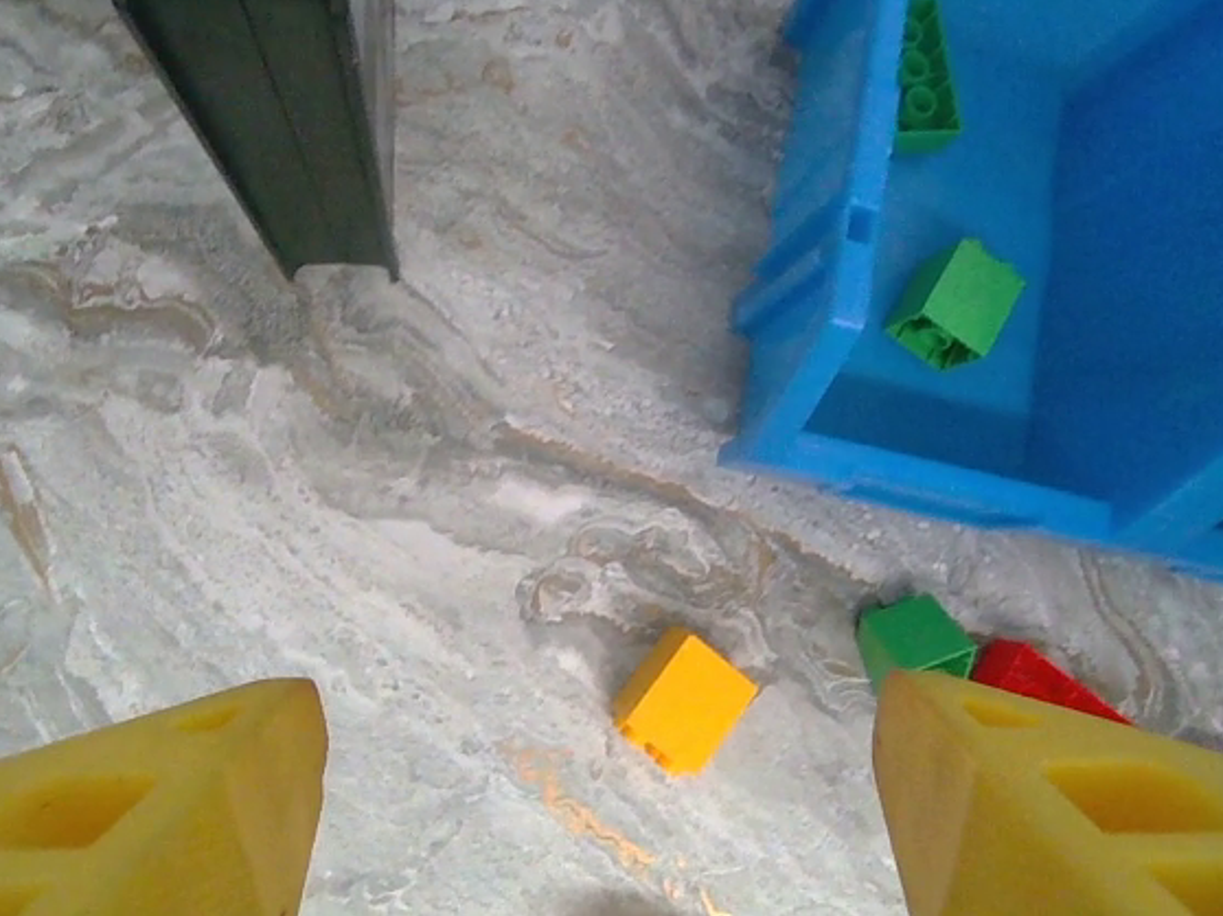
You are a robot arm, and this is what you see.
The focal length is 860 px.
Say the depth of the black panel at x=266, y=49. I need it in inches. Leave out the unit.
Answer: 7.2
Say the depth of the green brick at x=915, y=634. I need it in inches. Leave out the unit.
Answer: 12.8
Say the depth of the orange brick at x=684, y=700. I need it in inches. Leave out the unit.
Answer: 11.8
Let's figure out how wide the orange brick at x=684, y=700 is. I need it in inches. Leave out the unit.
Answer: 1.6
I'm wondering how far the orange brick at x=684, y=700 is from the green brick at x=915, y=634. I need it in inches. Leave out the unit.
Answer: 3.8
